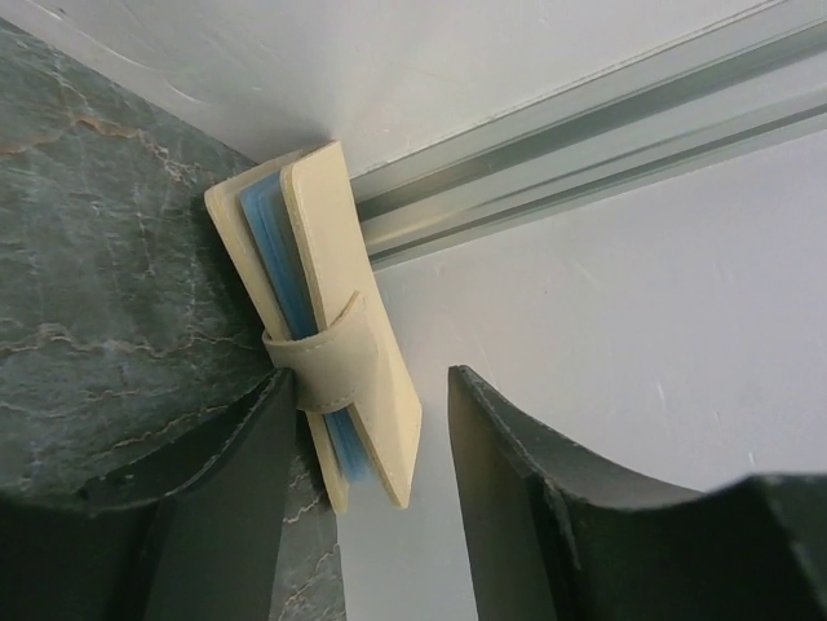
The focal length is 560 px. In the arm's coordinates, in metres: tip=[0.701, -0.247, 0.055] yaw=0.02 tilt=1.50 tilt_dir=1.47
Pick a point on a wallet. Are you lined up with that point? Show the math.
Wallet: pixel (328, 325)
Spot straight below the gripper: (358, 380)
Gap right in the image ≈ -0.016 m
Gap up in the image ≈ 0.009 m
Image right, in the arm's axes = (cos(yaw), sin(yaw)) = (cos(0.02), sin(0.02)) = (1.000, 0.020)
Image up, in the arm's axes = (-sin(yaw), cos(yaw)) = (-0.020, 1.000)
Move = gap right × image right + gap up × image up = -0.016 × (1.000, 0.020) + 0.009 × (-0.020, 1.000) = (-0.016, 0.009) m
New position = tip + move = (0.701, -0.247) + (-0.016, 0.009) = (0.685, -0.238) m
Length of the move = √((-0.016)² + 0.009²) = 0.018 m
Lined up (within 0.02 m)? 0.018 < 0.02, so yes
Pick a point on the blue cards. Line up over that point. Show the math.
Blue cards: pixel (268, 233)
Spot straight below the gripper: (358, 380)
Gap right in the image ≈ -0.036 m
Gap up in the image ≈ 0.028 m
Image right, in the arm's axes = (cos(yaw), sin(yaw)) = (cos(0.02), sin(0.02)) = (1.000, 0.020)
Image up, in the arm's axes = (-sin(yaw), cos(yaw)) = (-0.020, 1.000)
Move = gap right × image right + gap up × image up = -0.036 × (1.000, 0.020) + 0.028 × (-0.020, 1.000) = (-0.037, 0.027) m
New position = tip + move = (0.701, -0.247) + (-0.037, 0.027) = (0.664, -0.220) m
Length of the move = √((-0.037)² + 0.027²) = 0.046 m
Lined up before the move (within 0.02 m)? 0.046 ≥ 0.02, so no
